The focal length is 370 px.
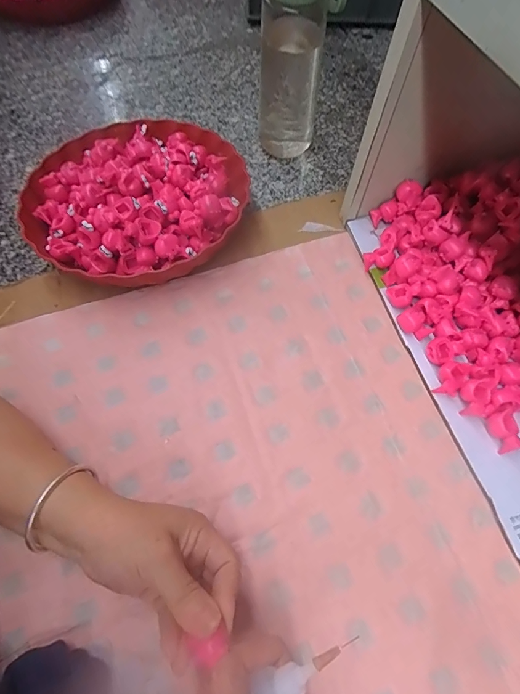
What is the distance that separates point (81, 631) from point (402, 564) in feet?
0.81

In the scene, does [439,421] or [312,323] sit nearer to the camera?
[439,421]

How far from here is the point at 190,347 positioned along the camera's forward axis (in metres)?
0.37

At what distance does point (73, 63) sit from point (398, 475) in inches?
24.46

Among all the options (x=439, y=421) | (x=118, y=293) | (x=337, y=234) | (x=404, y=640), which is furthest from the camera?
(x=337, y=234)

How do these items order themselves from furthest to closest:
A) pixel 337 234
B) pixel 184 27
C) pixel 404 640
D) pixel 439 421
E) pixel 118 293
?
1. pixel 184 27
2. pixel 337 234
3. pixel 118 293
4. pixel 439 421
5. pixel 404 640

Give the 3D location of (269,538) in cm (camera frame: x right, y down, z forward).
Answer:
(0.8, 15.5, 29.8)

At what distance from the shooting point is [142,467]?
1.043 feet

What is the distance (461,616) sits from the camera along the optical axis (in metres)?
0.27

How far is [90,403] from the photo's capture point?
1.111ft

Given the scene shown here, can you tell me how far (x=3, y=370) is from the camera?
1.123 feet

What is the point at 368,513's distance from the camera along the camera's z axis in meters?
0.31

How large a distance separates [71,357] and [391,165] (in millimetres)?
364

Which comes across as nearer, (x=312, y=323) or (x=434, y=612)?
(x=434, y=612)

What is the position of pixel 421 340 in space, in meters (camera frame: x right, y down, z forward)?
(0.156, -0.006, 0.355)

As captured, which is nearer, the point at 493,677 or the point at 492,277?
the point at 493,677

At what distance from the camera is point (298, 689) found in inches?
8.17

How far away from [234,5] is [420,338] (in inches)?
25.54

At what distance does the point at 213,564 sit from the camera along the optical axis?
24.7 centimetres

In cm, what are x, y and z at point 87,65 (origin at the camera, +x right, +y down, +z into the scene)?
(-23.8, -39.0, 51.0)

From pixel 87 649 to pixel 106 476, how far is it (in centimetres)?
11.7

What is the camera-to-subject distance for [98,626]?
0.27 metres

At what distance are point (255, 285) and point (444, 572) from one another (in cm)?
30.3
